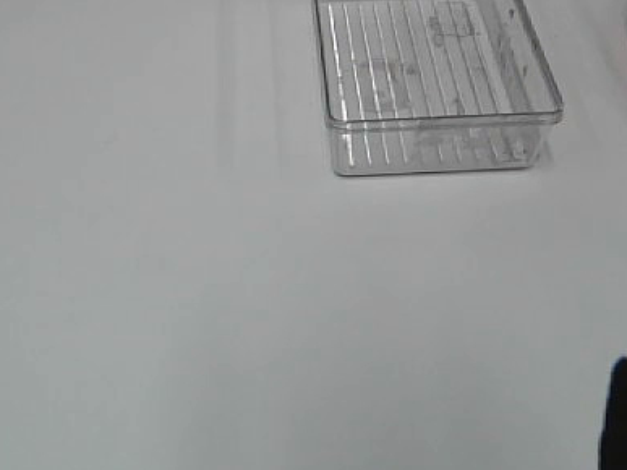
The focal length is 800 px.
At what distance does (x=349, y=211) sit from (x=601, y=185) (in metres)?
0.150

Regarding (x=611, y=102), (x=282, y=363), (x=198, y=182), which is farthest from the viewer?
(x=611, y=102)

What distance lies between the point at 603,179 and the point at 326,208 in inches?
6.51

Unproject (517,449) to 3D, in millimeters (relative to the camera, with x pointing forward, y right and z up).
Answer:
(371, 92, -97)

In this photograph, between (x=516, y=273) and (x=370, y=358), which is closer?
(x=370, y=358)

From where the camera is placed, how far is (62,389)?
1.255 ft

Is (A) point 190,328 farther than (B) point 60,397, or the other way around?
(A) point 190,328

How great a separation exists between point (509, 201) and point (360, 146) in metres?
0.091

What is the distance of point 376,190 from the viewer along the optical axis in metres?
0.468

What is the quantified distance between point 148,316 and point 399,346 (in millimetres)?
128

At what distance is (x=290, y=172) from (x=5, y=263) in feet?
0.549

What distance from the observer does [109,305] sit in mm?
412

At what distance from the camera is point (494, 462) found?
366 mm

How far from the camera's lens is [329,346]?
0.401m

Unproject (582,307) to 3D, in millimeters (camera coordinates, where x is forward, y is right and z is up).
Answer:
(420, 139, -37)

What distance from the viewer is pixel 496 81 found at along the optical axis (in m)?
0.528

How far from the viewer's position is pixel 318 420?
0.376 m

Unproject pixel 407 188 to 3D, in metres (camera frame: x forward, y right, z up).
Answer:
(0.469, 0.055, 0.027)

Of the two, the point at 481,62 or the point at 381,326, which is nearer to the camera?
the point at 381,326

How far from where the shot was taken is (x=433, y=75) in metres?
0.532

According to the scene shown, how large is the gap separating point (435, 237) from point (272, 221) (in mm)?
91

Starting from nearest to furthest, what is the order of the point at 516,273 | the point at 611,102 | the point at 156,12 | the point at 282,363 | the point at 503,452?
the point at 503,452 → the point at 282,363 → the point at 516,273 → the point at 611,102 → the point at 156,12

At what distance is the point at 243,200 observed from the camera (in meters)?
0.460
